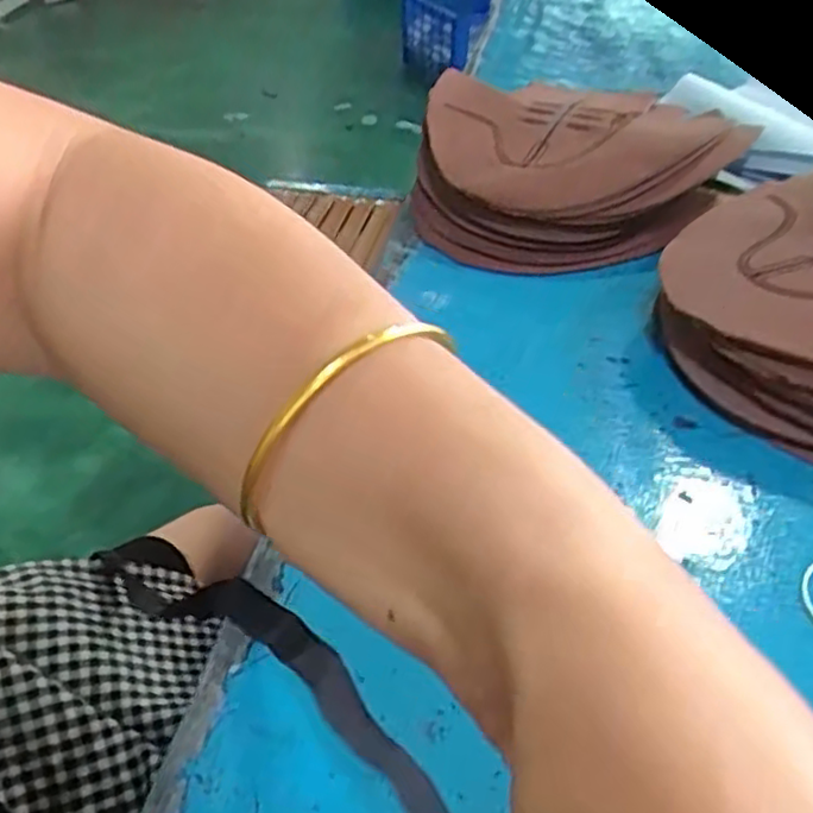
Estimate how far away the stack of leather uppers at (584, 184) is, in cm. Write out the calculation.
Edge pixels: (425, 105), (752, 145)
Physical size ≈ 22.2 cm
Apparent size = √((752 − 425)² + (145 − 105)²) = 329 px
Focal length ≈ 770 px
Depth = focal length × physical size / apparent size = 770 × 22.2 / 329 = 52.0 cm
